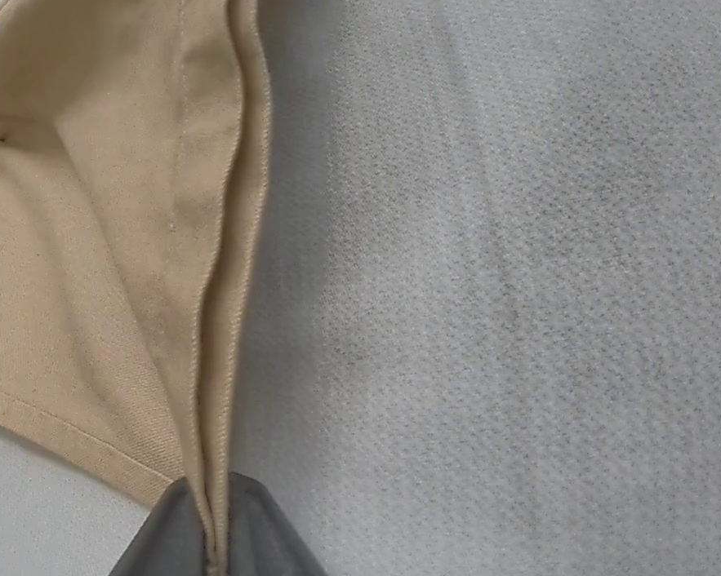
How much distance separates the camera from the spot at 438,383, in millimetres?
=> around 83 millimetres
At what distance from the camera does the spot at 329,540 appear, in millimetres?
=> around 82 millimetres
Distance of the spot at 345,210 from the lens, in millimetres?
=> around 100 millimetres
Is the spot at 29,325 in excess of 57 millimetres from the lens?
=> yes
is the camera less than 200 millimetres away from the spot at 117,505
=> yes
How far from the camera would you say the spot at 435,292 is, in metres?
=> around 0.088 metres
